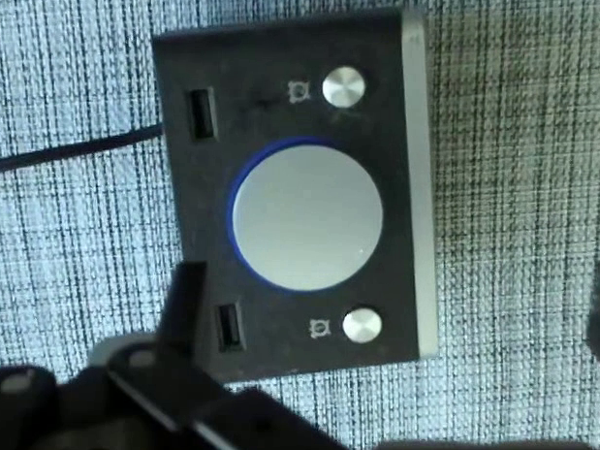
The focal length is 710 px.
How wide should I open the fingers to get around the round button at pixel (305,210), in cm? The width across the round button at pixel (305,210) works out to 3.8 centimeters.
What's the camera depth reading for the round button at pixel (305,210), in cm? Along the camera's viewing axis, the round button at pixel (305,210) is 17.6 centimeters out.
